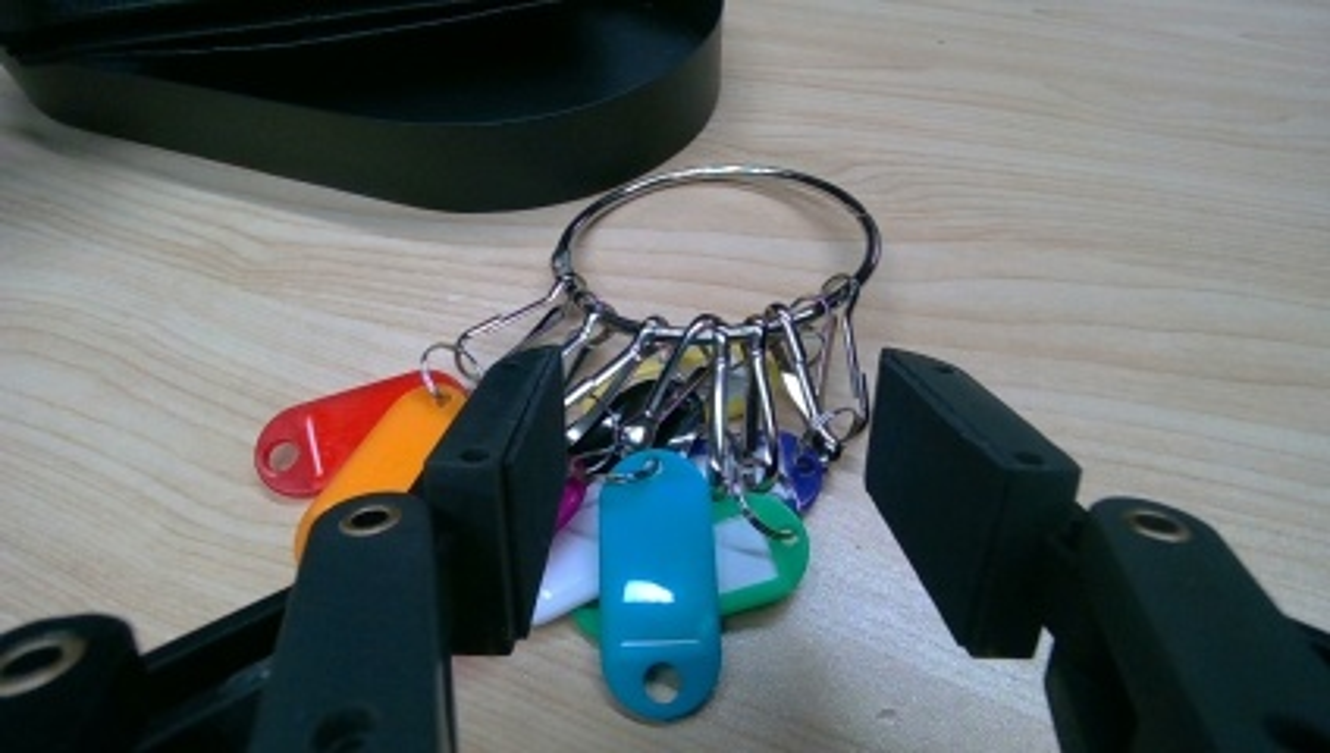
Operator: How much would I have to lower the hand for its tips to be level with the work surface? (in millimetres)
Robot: The drop is 39 millimeters.
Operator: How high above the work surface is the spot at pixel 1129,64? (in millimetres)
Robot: It's 0 millimeters up.
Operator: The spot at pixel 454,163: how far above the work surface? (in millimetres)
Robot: It's 18 millimeters up.
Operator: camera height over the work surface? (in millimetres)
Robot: The camera is at 131 millimeters.
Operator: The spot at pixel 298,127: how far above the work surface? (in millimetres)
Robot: Its height is 23 millimeters.
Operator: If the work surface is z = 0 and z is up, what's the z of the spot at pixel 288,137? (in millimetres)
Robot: It's 18 millimeters up.
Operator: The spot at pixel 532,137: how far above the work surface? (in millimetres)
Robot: Its height is 25 millimeters.
